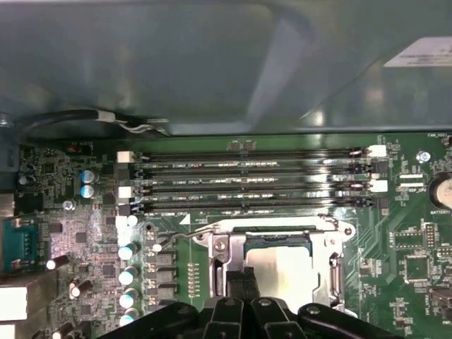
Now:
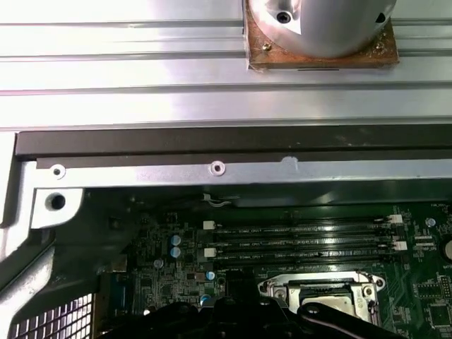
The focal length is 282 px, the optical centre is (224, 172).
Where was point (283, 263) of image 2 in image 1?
[228, 205]
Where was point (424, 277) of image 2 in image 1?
[405, 225]
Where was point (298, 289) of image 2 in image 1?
[243, 238]
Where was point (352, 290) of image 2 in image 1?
[312, 240]
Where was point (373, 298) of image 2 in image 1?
[337, 249]
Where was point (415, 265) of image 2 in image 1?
[396, 210]
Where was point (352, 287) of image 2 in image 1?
[313, 235]
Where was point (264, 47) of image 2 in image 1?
out of view
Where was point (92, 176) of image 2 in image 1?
out of view
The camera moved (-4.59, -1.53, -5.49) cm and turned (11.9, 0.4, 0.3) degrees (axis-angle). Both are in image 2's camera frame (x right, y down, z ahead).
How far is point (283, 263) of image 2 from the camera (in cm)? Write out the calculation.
Same point in image 1: (228, 205)
Lens distortion: small
Corrected for the turn = (228, 205) rotated by (-11.9, -0.4, -0.3) degrees = (227, 267)
Disparity in x = 227 − 283 = -56 px
Pixels from centre = 227 − 224 = 3 px
Depth = (focal length × move right − pixels from centre × move ahead) ÷ disparity = (282 × (-4.59) − 3 × (-5.49)) ÷ (-56) = (-1294.38 − (-16.47)) ÷ (-56) = -1277.91 ÷ (-56) = 22.8 cm
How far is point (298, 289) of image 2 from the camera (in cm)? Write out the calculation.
Same point in image 1: (243, 238)
Lens distortion: small
Corrected for the turn = (243, 238) rotated by (-11.9, -0.4, -0.3) degrees = (243, 304)
Disparity in x = 243 − 298 = -55 px
Pixels from centre = 243 − 224 = 19 px
Depth = (focal length × move right − pixels from centre × move ahead) ÷ disparity = (282 × (-4.59) − 19 × (-5.49)) ÷ (-55) = (-1294.38 − (-104.31)) ÷ (-55) = -1190.07 ÷ (-55) = 21.6 cm
